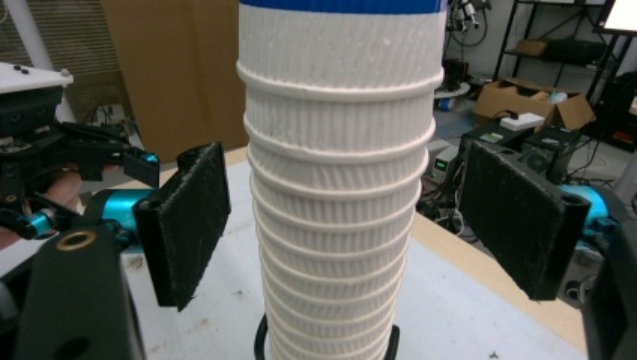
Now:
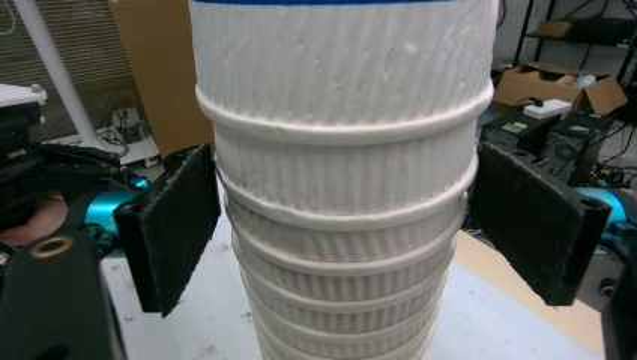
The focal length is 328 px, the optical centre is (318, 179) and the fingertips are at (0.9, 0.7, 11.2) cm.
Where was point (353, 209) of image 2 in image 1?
[347, 148]
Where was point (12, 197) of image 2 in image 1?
[39, 167]
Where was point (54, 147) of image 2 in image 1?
[72, 125]
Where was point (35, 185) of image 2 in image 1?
[59, 157]
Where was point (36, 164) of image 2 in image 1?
[60, 139]
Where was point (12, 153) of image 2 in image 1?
[38, 129]
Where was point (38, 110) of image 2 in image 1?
[61, 92]
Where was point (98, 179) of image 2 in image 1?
[112, 154]
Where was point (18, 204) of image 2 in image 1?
[41, 174]
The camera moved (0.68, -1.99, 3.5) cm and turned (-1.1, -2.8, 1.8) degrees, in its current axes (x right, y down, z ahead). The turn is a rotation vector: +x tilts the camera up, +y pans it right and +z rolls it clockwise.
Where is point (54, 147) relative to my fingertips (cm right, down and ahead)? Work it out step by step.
Match in image 1: (72, 125)
Lens distortion: small
With the camera's turn undone = (72, 125) rotated by (1.1, 2.8, -1.8) degrees = (94, 128)
Parallax in x = 94 − 54 = 40 px
Pixels from centre = 94 − 318 = -224 px
Depth = (focal length × move right − pixels from centre × move ahead) ÷ parallax = (328 × 0.68 − (-224) × 3.5) ÷ 40 = (223.04 − (-784)) ÷ 40 = 1007.04 ÷ 40 = 25.2 cm
Right of the camera ≈ -20.5 cm
Down from the camera ≈ -2.5 cm
From the fingertips = (right, down, depth) − fingertips = (-20.5, -2.5, 25.2) − (0.9, 0.7, 11.2) = (-21.4, -3.2, 14.0) cm
Between the fingers? no
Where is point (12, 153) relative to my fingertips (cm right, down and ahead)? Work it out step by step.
Match in image 1: (38, 129)
Lens distortion: small
With the camera's turn undone = (38, 129) rotated by (1.1, 2.8, -1.8) degrees = (62, 133)
Parallax in x = 62 − 12 = 50 px
Pixels from centre = 62 − 318 = -256 px
Depth = (focal length × move right − pixels from centre × move ahead) ÷ parallax = (328 × 0.68 − (-256) × 3.5) ÷ 50 = (223.04 − (-896)) ÷ 50 = 1119.04 ÷ 50 = 22.4 cm
Right of the camera ≈ -21.1 cm
Down from the camera ≈ -1.8 cm
From the fingertips = (right, down, depth) − fingertips = (-21.1, -1.8, 22.4) − (0.9, 0.7, 11.2) = (-22.0, -2.5, 11.2) cm
Between the fingers? no
